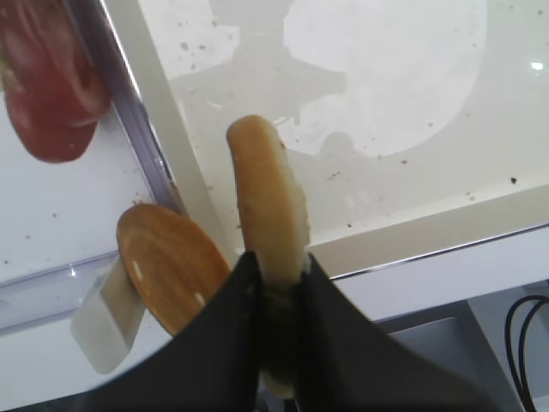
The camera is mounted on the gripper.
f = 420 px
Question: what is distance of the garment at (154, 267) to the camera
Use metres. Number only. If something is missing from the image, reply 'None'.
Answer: None

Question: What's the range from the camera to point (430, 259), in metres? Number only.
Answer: 0.265

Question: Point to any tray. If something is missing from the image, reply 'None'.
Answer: (429, 224)

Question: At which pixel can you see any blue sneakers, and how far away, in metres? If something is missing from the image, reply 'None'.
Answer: None

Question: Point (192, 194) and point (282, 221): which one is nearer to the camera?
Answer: point (282, 221)

